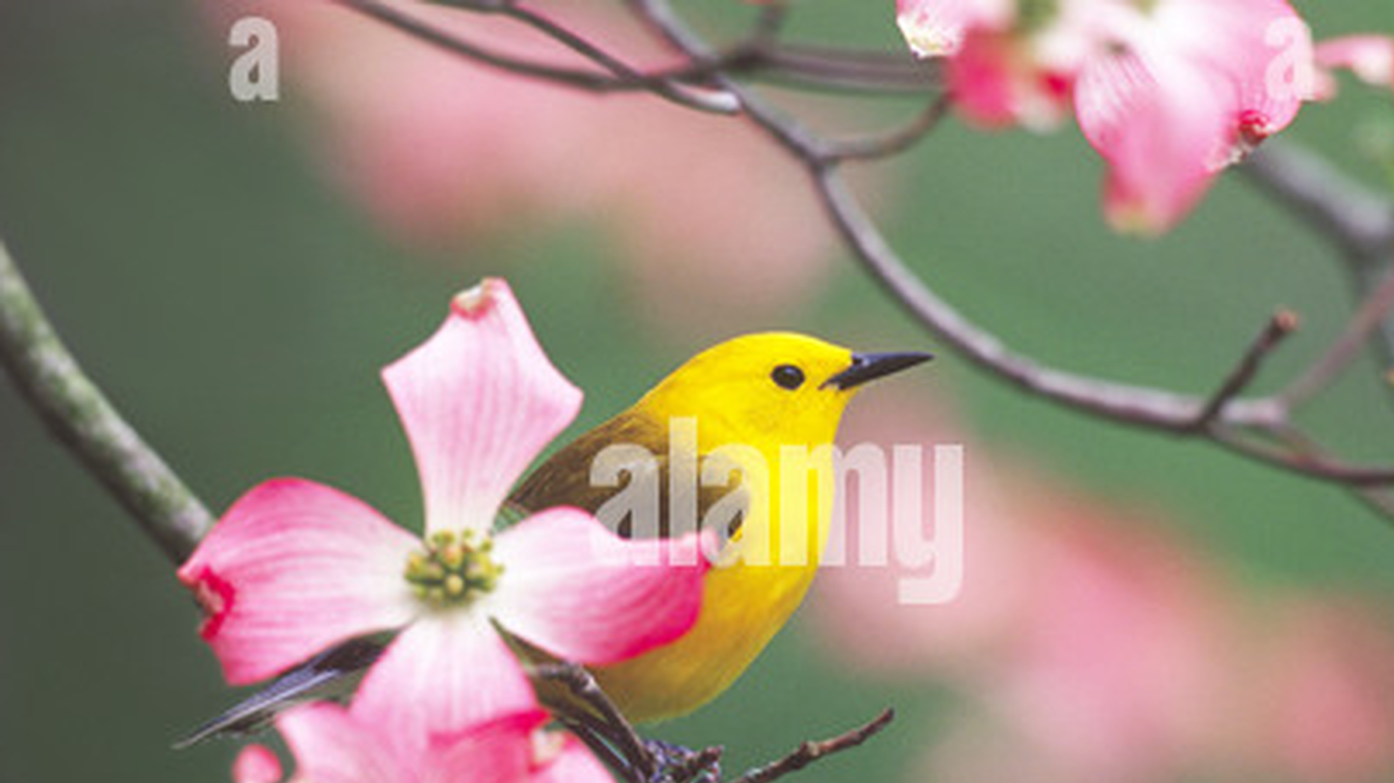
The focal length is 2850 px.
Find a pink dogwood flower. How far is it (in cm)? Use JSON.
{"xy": [457, 563], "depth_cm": 39.7}
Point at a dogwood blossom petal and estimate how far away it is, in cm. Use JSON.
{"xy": [477, 408], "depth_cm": 40.3}
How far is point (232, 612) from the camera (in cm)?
38.5
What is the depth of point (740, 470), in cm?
52.6
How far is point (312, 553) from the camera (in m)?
0.392
